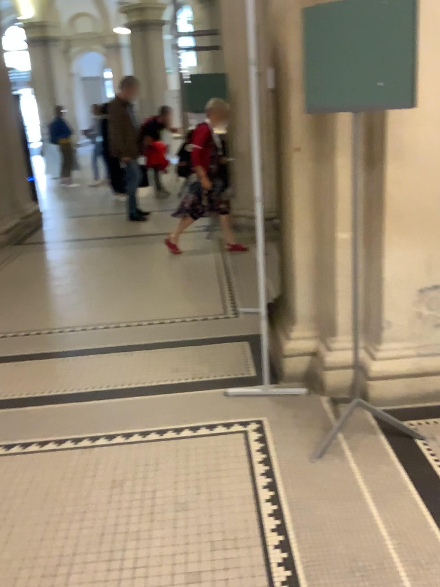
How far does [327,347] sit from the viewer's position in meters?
2.96

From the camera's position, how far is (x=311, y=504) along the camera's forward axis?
215 cm

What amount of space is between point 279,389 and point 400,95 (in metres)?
1.66

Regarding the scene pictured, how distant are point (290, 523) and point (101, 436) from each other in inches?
41.8

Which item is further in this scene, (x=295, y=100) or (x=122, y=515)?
(x=295, y=100)

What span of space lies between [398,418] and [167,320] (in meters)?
1.93

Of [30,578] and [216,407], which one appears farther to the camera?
[216,407]

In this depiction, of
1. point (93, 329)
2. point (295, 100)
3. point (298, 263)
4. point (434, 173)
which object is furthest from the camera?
point (93, 329)

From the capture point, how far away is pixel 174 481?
92.9 inches

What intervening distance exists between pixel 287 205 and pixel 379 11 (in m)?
1.10

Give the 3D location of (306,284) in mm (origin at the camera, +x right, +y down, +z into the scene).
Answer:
(460, -50, 3009)

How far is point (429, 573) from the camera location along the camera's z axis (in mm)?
1815

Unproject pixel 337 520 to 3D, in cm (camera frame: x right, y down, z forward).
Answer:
(43, 83, 206)

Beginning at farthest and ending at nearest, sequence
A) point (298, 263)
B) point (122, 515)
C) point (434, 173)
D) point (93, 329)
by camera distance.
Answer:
point (93, 329) → point (298, 263) → point (434, 173) → point (122, 515)

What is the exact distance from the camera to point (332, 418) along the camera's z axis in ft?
8.79

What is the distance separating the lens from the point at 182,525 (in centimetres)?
211

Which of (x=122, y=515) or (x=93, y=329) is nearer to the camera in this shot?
(x=122, y=515)

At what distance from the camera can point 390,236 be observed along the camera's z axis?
8.69 ft

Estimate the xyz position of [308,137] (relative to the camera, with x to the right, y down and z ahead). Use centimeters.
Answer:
(44, -78, 279)

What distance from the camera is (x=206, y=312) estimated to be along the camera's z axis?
4186 millimetres

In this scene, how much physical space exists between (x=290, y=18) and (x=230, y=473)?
2108mm

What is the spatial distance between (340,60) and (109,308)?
2.87m

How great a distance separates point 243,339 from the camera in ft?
12.1
